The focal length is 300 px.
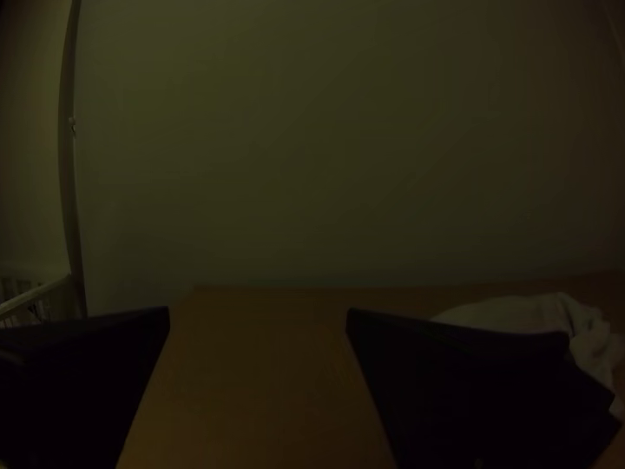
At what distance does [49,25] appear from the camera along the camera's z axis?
0.469 meters

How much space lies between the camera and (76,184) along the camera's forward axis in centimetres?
56.6

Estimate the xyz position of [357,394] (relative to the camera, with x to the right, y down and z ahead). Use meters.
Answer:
(0.050, 0.157, 0.266)

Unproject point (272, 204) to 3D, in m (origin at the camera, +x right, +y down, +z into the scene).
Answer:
(-0.077, -0.058, 0.574)

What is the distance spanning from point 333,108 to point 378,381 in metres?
0.539

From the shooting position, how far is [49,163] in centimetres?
56.5

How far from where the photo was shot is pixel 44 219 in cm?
59.8

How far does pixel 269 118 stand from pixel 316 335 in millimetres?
400

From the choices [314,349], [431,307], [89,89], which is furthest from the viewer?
[89,89]

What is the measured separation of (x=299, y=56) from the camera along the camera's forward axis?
519mm

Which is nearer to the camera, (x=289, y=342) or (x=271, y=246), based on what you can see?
(x=289, y=342)

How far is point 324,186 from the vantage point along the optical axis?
0.568 m

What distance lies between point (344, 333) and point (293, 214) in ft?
0.876

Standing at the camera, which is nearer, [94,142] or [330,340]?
[330,340]

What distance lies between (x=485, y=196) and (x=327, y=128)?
14.51 inches

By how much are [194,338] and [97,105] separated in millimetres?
595

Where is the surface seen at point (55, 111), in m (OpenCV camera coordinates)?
(-0.670, -0.346, 0.535)

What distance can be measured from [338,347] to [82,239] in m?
0.659

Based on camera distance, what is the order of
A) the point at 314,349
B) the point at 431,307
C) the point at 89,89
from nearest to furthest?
1. the point at 314,349
2. the point at 431,307
3. the point at 89,89

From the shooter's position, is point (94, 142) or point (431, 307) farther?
point (94, 142)

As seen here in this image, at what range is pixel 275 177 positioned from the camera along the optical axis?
0.564 m

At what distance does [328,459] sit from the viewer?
0.610 ft

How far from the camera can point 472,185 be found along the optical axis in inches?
22.35
